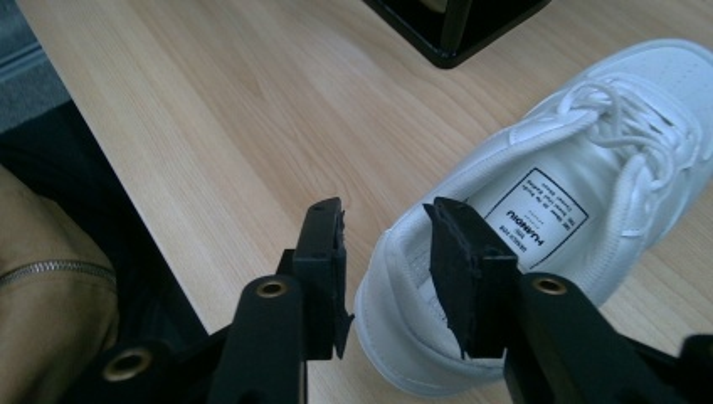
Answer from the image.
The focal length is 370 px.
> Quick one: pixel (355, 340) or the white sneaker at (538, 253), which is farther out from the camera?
Pixel (355, 340)
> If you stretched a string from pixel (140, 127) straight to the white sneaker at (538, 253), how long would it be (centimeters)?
Around 29.0 centimeters
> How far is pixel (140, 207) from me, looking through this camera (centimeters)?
Around 25.7 centimeters
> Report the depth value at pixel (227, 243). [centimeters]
Around 24.4 centimeters
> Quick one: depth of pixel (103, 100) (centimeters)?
Around 29.6 centimeters
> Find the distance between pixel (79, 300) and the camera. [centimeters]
Around 27.2 centimeters
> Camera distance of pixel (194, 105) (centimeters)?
Around 28.9 centimeters
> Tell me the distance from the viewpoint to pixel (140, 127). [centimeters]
Around 28.3 centimeters
